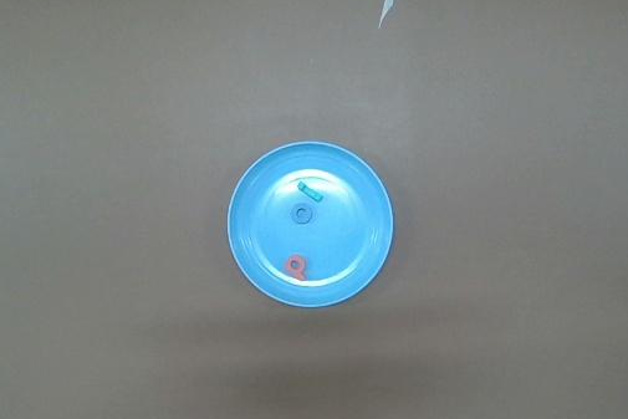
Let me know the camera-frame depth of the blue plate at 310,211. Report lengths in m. I'd estimate 0.587 m.
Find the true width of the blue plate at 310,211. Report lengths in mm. Roughly 196 mm.
